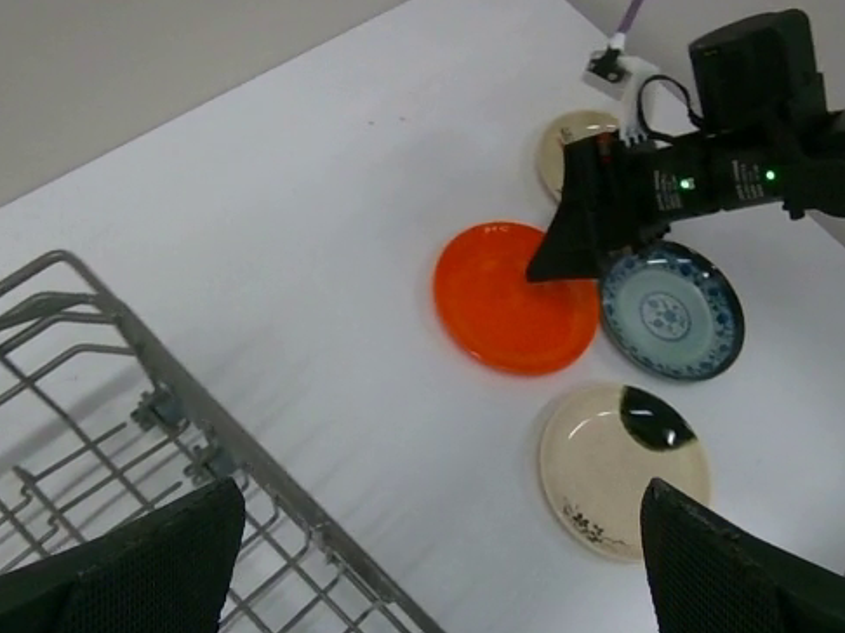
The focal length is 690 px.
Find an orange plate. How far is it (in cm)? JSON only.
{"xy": [520, 327], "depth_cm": 59.6}
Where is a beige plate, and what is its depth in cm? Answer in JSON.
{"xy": [571, 124], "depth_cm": 70.1}
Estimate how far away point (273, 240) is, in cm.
57.2
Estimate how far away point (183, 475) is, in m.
0.482
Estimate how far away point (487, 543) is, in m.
0.522
